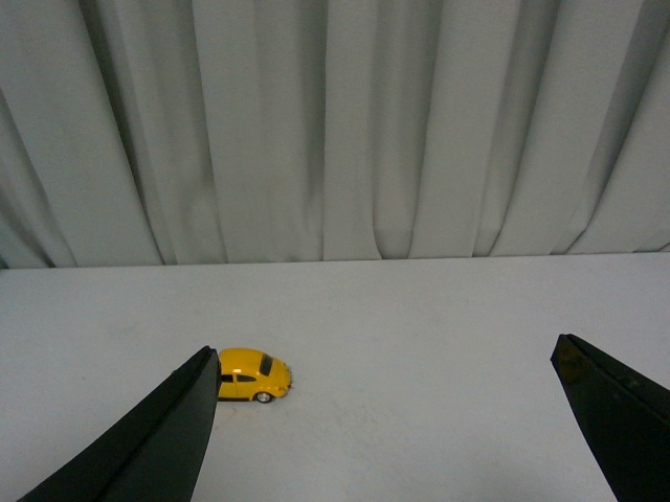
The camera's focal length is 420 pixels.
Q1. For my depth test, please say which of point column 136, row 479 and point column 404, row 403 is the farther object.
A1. point column 404, row 403

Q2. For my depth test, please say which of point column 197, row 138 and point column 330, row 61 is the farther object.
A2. point column 197, row 138

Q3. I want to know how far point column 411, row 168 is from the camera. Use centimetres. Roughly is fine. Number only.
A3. 50

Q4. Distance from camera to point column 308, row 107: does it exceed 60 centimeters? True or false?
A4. false

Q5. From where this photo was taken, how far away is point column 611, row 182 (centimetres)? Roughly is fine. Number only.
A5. 51

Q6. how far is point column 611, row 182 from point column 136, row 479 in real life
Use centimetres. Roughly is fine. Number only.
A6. 59

